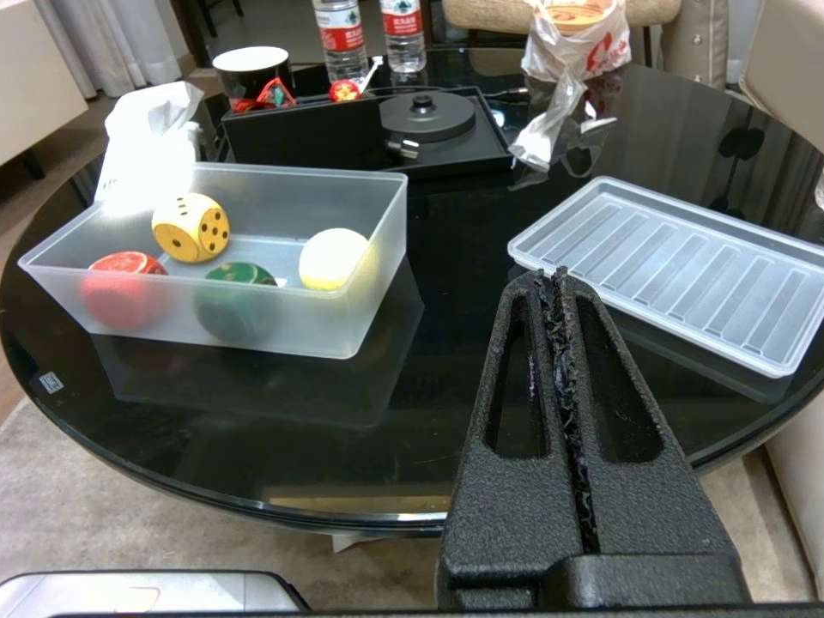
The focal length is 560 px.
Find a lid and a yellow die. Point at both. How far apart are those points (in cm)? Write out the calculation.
Lid: at (681, 270), depth ≈ 51.1 cm
Yellow die: at (190, 227), depth ≈ 49.6 cm
Gap across the image ≈ 44.8 cm
Depth gap = 51.1 - 49.6 = 1.5 cm
Distance = √(gap across the image² + depth gap²) = √(44.8² + 1.5²) = 44.8 cm
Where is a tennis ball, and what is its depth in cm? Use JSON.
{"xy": [334, 258], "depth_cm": 44.0}
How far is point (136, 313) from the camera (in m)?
0.427
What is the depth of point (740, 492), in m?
0.801
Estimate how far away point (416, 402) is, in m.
0.406
